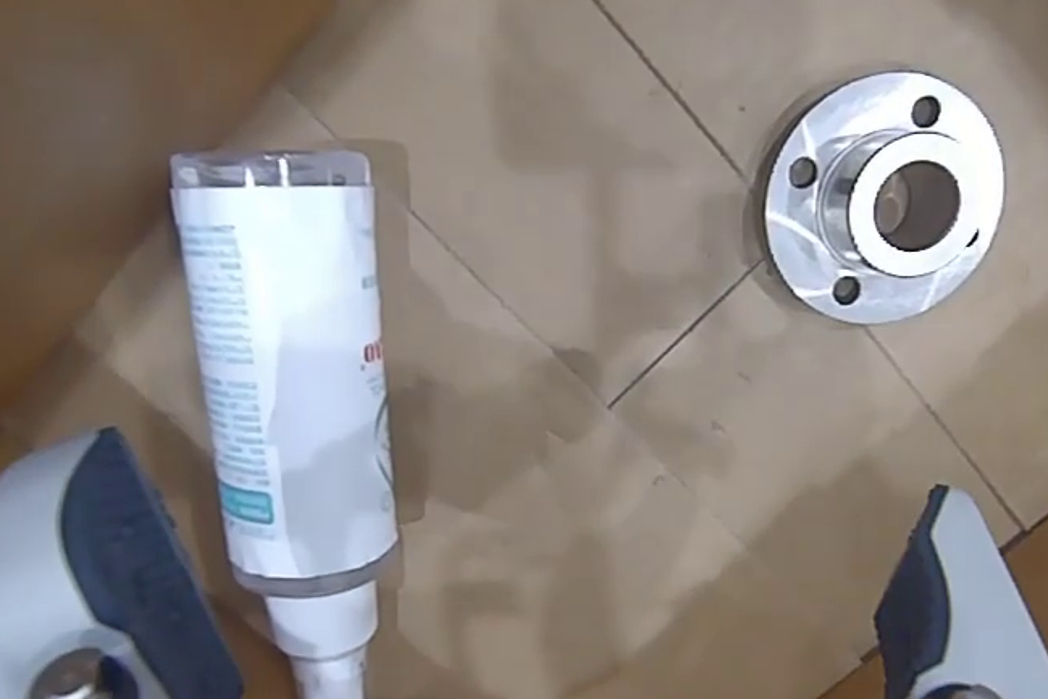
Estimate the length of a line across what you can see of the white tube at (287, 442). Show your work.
Actual span ≈ 3.8 cm
Endpoints: (212, 448), (389, 436)
Span in the image = √((389 − 212)² + (448 − 436)²) = 177 px
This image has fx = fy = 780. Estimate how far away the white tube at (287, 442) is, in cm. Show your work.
Depth = focal length × actual span / span in the image = 780 × 3.8 / 177 = 16.7 cm
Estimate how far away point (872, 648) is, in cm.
22.5
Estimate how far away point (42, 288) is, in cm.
15.8
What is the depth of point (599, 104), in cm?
17.8
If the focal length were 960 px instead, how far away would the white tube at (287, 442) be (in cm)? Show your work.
Depth = focal length × actual span / span in the image = 960 × 3.8 / 177 = 20.6 cm
